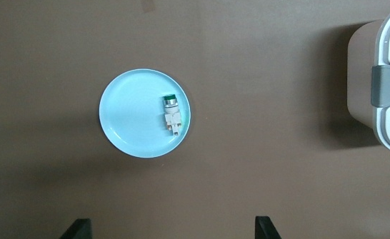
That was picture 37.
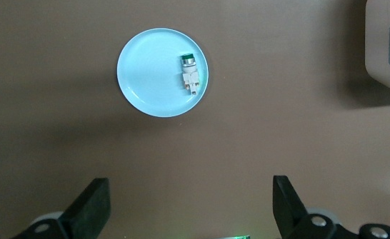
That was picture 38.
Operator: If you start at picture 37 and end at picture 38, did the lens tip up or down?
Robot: down
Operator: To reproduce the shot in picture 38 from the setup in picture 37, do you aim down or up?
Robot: down
